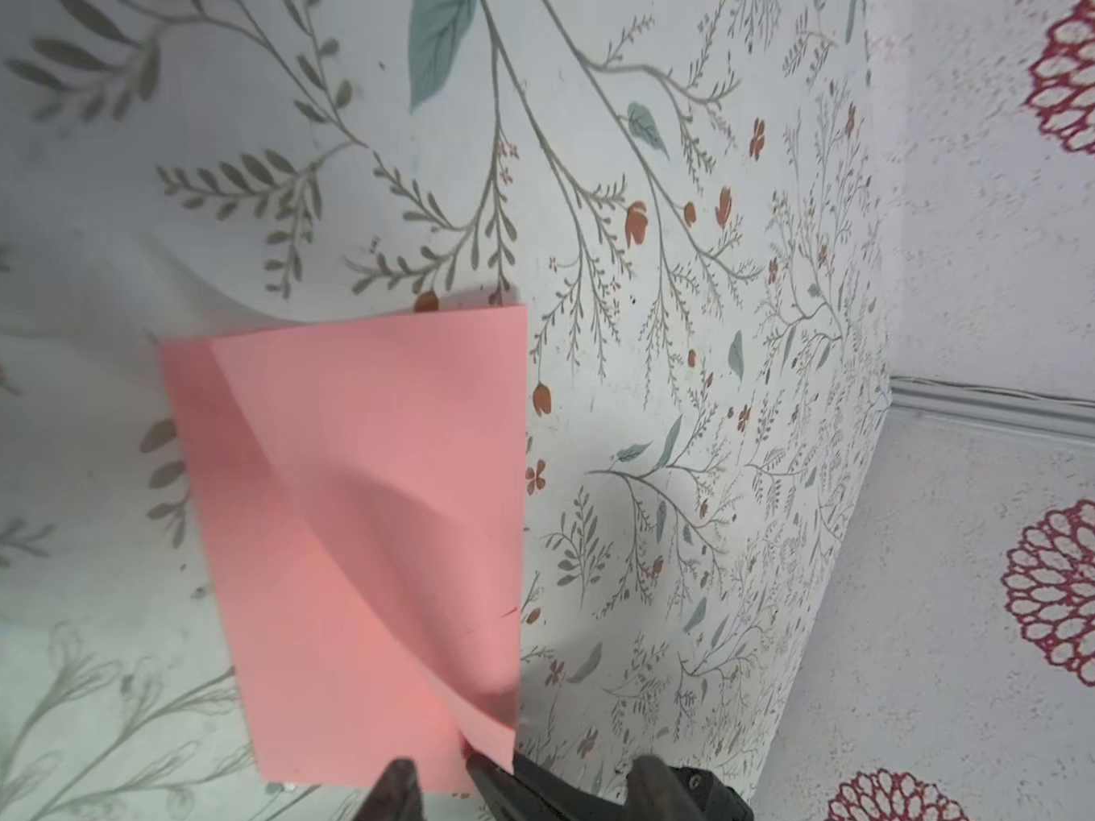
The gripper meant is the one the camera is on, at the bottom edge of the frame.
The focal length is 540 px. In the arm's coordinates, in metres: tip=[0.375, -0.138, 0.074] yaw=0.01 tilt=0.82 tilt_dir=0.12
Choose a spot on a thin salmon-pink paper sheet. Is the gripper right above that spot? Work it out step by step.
Thin salmon-pink paper sheet: pixel (354, 428)
Going straight down, the gripper lands at: (318, 612)
Offset right in the picture ≈ 0.015 m
Offset up in the picture ≈ 0.042 m
Picture right, in the arm's axes = (cos(yaw), sin(yaw)) = (cos(0.01), sin(0.01)) = (1.000, 0.010)
Picture up, in the arm's axes = (-sin(yaw), cos(yaw)) = (-0.010, 1.000)
Move = offset right × picture right + offset up × picture up = 0.015 × (1.000, 0.010) + 0.042 × (-0.010, 1.000) = (0.015, 0.042) m
New position = tip + move = (0.375, -0.138) + (0.015, 0.042) = (0.390, -0.096) m
Length of the move = √(0.015² + 0.042²) = 0.045 m
Lined up (within 0.02 m)? 0.045 ≥ 0.02, so no
